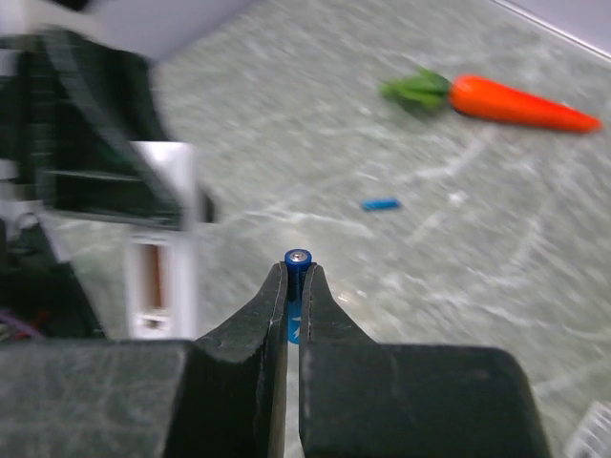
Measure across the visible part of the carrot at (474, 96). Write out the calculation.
Actual span ≈ 23.9 cm
Opposite edges: (383, 83), (579, 112)
Apparent span = √((579 − 383)² + (112 − 83)²) = 198 px
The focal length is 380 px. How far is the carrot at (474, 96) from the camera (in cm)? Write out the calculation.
Distance = focal length × actual span ÷ apparent span = 380 × 23.9 ÷ 198 = 45.9 cm
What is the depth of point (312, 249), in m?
0.44
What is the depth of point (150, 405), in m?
0.03
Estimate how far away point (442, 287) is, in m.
0.40
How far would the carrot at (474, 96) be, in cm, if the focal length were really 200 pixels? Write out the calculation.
Distance = focal length × actual span ÷ apparent span = 200 × 23.9 ÷ 198 = 24.1 cm
